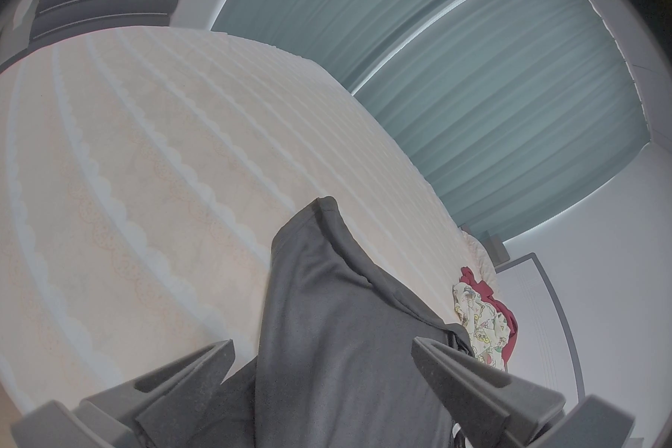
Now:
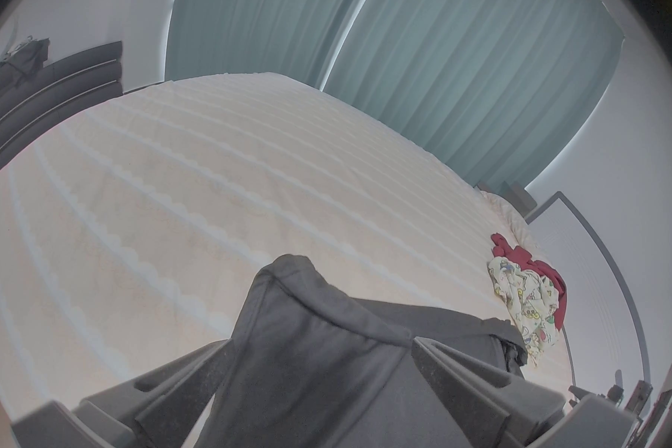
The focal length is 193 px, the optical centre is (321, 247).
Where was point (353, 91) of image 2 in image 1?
[380, 106]
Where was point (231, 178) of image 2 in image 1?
[271, 133]
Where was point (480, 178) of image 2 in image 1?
[466, 221]
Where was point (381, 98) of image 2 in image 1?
[402, 121]
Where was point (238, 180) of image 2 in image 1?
[276, 137]
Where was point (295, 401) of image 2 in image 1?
[293, 317]
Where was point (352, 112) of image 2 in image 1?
[373, 123]
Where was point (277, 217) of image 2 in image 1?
[303, 177]
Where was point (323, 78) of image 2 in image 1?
[357, 84]
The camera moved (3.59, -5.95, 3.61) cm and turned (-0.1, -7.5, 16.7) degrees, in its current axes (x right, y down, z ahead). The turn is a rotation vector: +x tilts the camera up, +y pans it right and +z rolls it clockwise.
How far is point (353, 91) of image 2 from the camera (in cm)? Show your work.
Same point in image 1: (380, 106)
Lens distortion: too large to triangulate
Depth by eye ≈ 109.3 cm
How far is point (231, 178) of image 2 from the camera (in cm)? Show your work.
Same point in image 1: (271, 133)
Lens distortion: too large to triangulate
Depth by eye ≈ 25.3 cm
